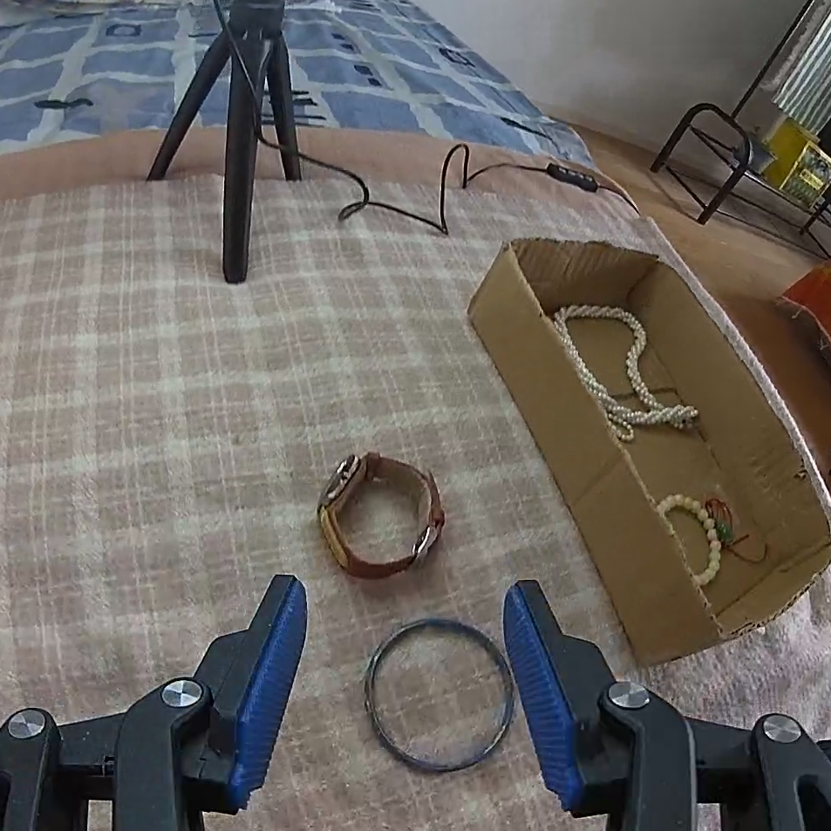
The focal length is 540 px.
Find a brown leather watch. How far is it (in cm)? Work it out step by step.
Position in the image: (357, 469)
Opposite edges: (323, 491), (433, 546)
Apparent span = √((433 - 323)² + (546 - 491)²) = 123 px
Physical span ≈ 5.5 cm
Distance = focal length × physical span / apparent span = 540 × 5.5 / 123 = 24.1 cm
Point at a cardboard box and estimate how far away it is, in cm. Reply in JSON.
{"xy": [740, 453], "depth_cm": 33.9}
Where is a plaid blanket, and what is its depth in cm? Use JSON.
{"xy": [9, 458], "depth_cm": 21.1}
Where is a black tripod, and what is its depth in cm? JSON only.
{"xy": [251, 32], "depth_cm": 23.2}
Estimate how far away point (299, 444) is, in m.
0.266
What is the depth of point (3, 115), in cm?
37.1
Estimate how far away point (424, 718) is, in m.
0.214
